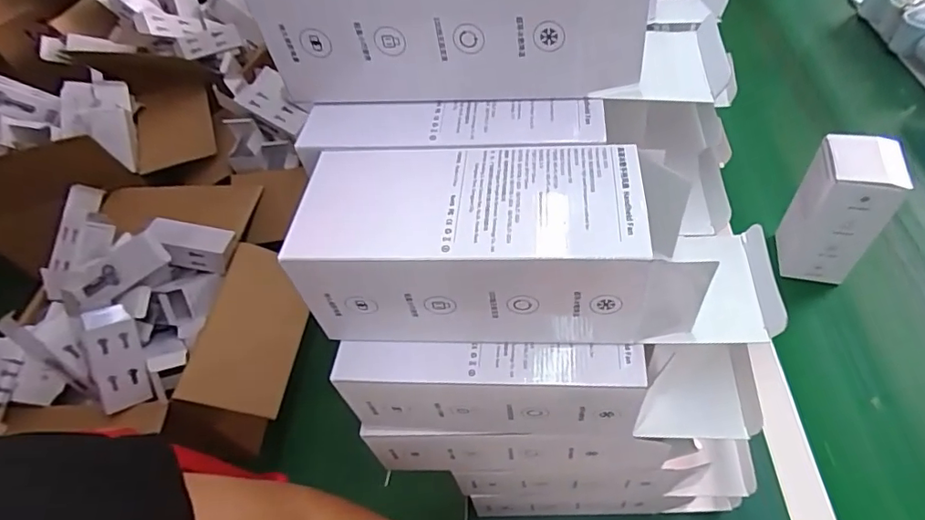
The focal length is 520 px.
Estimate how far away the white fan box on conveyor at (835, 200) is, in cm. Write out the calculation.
Edges: (880, 136), (807, 280)
Real span ≈ 18.3 cm
Apparent span = sqrt((880 - 807)^2 + (280 - 136)^2) = 161 px
Distance = focal length * real span / apparent span = 520 * 18.3 / 161 = 59.1 cm
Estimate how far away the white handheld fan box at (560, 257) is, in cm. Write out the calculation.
Edges: (278, 257), (768, 257)
Real span ≈ 25.1 cm
Apparent span = 768 - 278 = 490 px
Distance = focal length * real span / apparent span = 520 * 25.1 / 490 = 26.6 cm
